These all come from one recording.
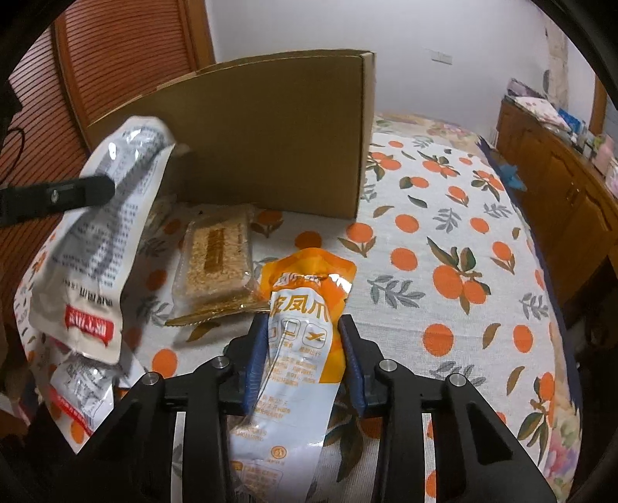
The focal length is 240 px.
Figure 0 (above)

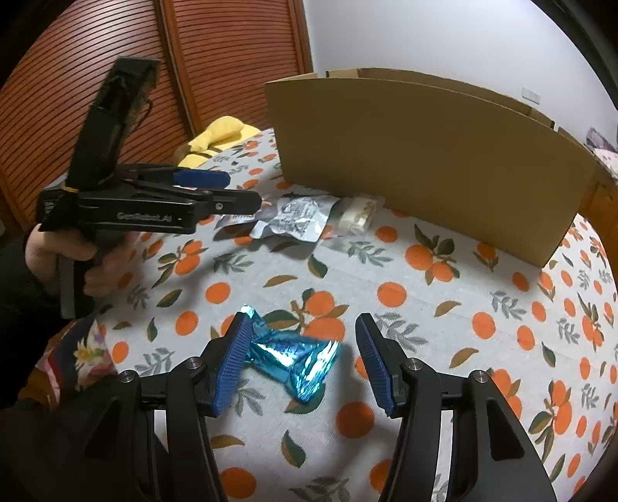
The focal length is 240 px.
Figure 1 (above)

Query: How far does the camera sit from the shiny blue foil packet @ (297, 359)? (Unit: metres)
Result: 0.120 m
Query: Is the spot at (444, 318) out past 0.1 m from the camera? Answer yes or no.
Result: Yes
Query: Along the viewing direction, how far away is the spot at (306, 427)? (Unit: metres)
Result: 0.103 m
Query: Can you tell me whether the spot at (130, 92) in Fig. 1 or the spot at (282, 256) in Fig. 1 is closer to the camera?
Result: The spot at (130, 92) in Fig. 1
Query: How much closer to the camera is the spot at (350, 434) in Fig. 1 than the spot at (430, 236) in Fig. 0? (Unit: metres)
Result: 0.070 m
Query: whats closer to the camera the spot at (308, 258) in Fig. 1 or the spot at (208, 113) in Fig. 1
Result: The spot at (308, 258) in Fig. 1
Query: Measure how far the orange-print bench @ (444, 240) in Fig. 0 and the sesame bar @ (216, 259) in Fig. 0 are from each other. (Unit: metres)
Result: 0.169 m
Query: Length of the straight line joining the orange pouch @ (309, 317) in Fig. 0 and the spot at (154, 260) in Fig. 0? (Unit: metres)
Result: 0.151 m
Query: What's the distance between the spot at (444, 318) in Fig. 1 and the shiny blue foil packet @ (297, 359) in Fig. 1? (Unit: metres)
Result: 0.099 m
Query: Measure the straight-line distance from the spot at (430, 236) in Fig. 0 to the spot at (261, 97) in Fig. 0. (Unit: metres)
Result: 0.157 m
